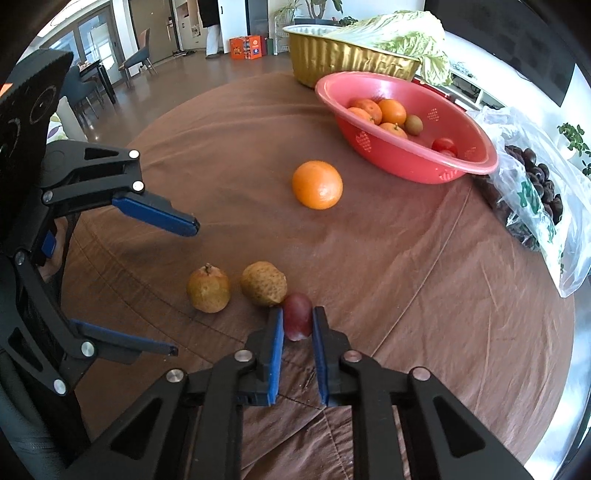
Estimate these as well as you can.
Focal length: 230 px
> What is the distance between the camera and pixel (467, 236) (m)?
Around 0.158 metres.
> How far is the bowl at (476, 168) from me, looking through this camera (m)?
0.118 metres, roughly.
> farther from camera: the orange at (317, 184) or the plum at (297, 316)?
It's the orange.
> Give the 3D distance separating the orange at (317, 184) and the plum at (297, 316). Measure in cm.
Roughly 8.5 centimetres in a straight line.
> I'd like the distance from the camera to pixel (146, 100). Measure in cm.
157.2 centimetres or so.
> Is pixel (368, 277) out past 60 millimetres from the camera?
yes
